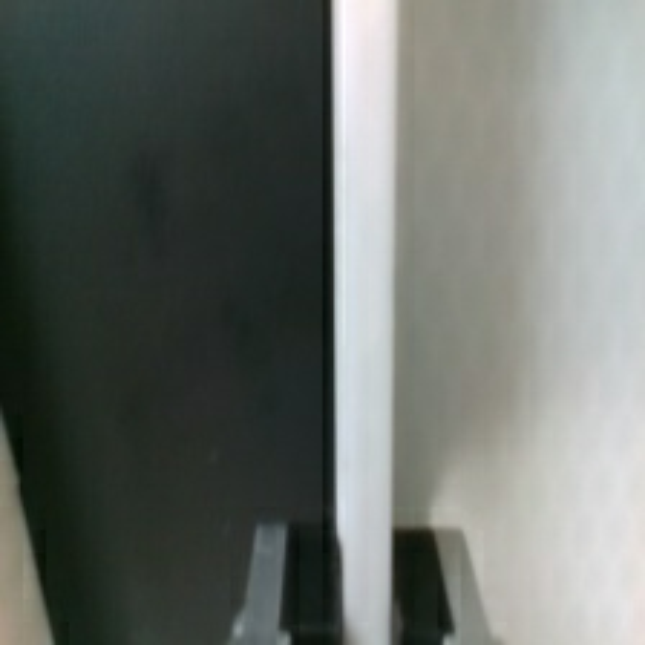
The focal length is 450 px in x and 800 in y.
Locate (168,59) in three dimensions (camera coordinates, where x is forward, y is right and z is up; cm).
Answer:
(10.9, -3.8, 3.5)

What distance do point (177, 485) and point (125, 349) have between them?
0.025m

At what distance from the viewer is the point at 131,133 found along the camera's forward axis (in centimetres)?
11.3

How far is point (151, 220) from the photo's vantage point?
0.377 feet

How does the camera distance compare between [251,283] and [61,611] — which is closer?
[251,283]

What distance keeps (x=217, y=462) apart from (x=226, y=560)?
0.016 meters

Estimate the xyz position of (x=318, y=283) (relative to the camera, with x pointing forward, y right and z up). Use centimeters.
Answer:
(11.1, -0.2, 0.5)

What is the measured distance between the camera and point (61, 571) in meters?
0.132

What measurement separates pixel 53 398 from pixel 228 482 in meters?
0.050

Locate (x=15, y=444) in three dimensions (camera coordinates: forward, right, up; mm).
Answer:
(129, -88, -20)

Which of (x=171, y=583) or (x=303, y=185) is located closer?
(x=303, y=185)

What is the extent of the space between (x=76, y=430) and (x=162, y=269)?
3.8 centimetres

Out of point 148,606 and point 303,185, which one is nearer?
point 303,185

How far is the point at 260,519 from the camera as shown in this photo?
0.122 m

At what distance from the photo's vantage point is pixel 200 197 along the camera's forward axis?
0.112 metres

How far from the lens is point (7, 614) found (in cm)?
12.1

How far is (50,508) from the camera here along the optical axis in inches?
5.12

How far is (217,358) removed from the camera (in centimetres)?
11.8

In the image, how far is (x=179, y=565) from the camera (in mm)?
128

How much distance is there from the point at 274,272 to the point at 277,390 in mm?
17
